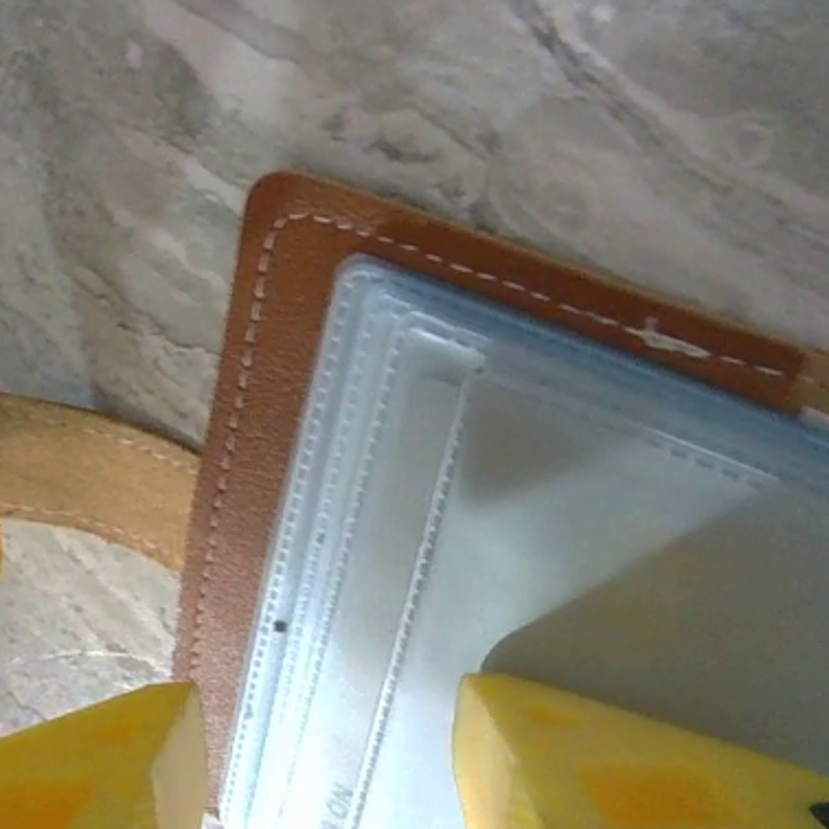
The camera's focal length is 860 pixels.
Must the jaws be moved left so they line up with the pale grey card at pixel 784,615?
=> No
